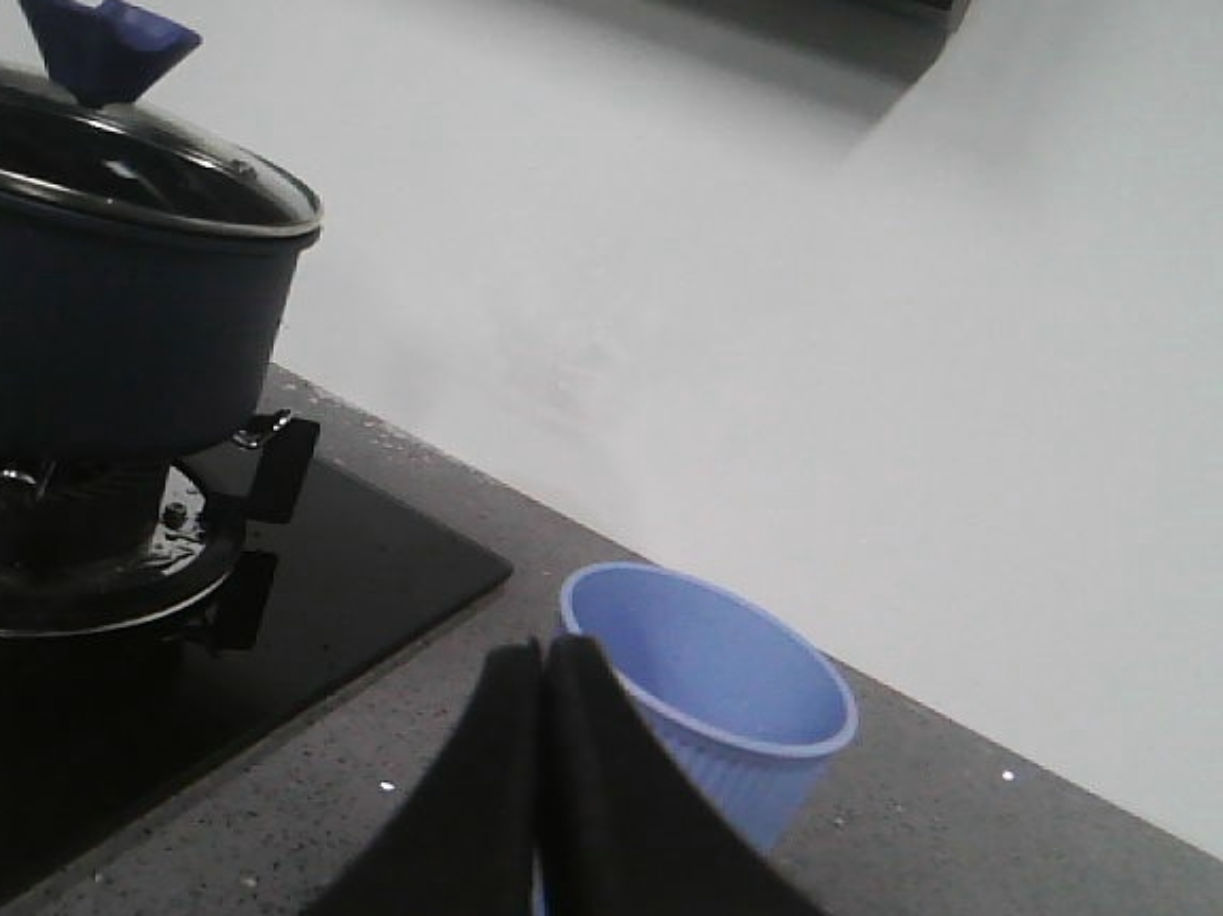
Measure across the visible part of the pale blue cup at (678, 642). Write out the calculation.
Physical span ≈ 8.1 cm
Edge pixels: (600, 564), (817, 781)
Apparent span = √((817 - 600)² + (781 - 564)²) = 307 px
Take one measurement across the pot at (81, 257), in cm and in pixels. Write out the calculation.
Physical span ≈ 14.1 cm
Edge pixels: (94, 7), (94, 456)
Apparent span = 456 - 7 = 449 px
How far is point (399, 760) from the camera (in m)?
0.361
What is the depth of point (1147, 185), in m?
0.456
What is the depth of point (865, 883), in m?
0.399
